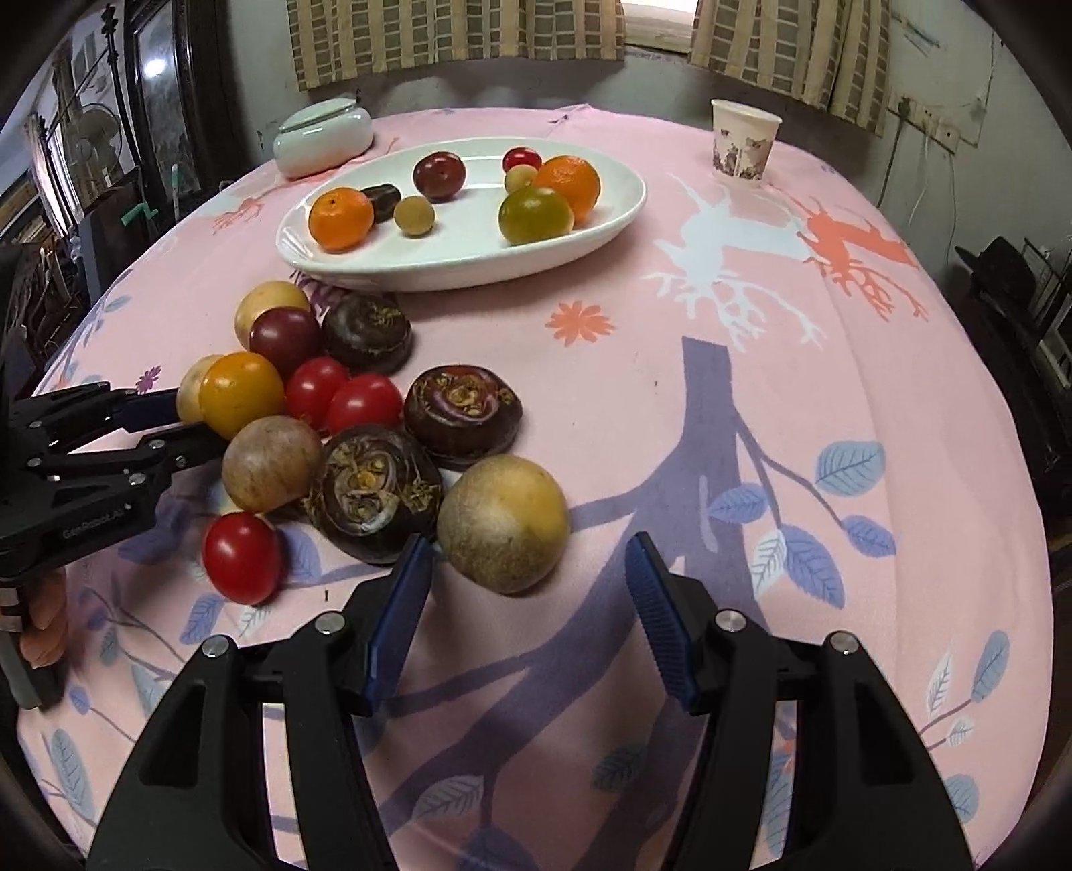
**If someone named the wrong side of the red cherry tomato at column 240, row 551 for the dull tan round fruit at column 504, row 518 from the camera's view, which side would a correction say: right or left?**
right

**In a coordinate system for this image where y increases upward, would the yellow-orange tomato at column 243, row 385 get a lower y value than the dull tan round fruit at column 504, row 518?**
no

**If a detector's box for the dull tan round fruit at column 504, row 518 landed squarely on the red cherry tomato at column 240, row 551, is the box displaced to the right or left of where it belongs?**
left

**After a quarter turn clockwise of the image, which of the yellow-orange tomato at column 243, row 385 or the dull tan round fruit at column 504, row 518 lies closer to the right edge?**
the yellow-orange tomato

